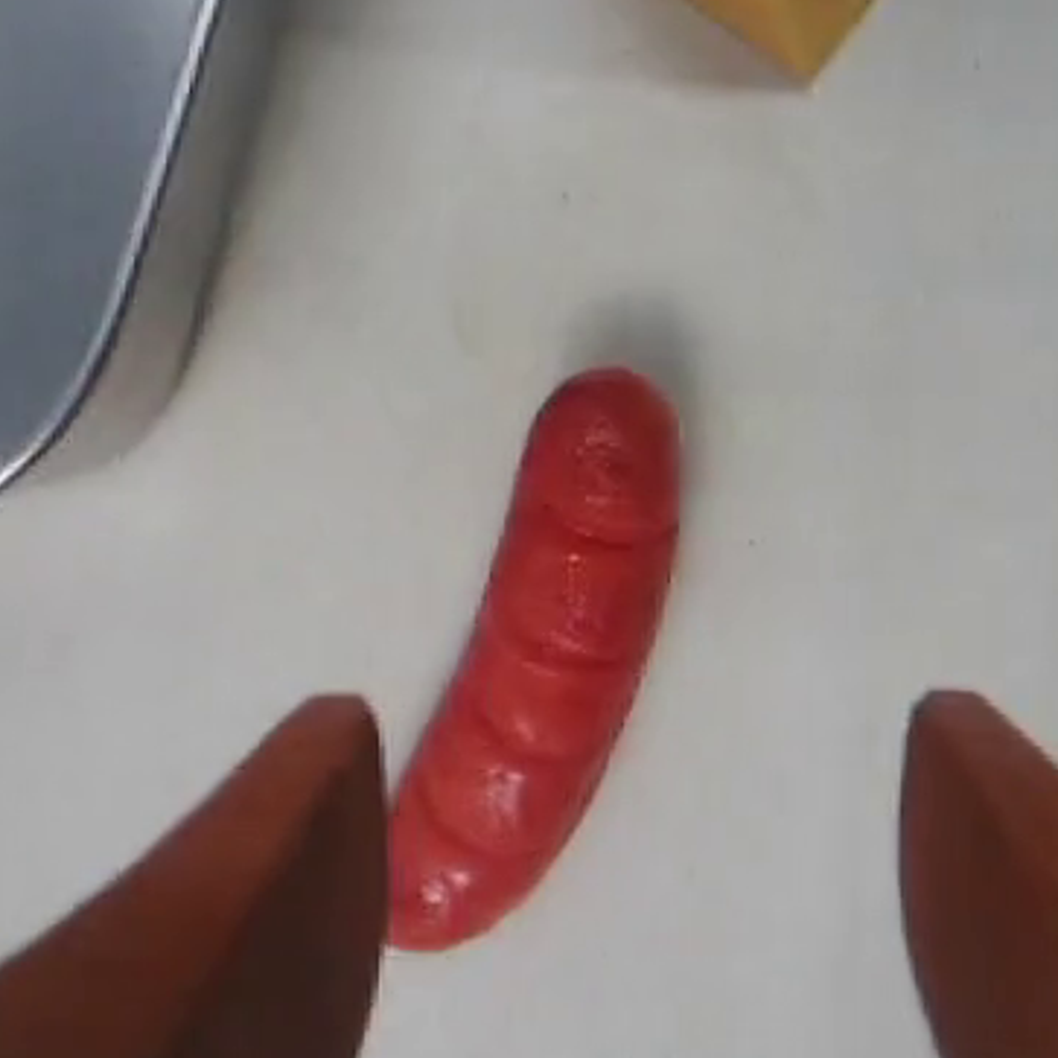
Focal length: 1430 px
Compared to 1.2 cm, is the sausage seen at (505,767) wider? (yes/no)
yes

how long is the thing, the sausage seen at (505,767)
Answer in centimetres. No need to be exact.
9

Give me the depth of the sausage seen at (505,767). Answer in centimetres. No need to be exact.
22

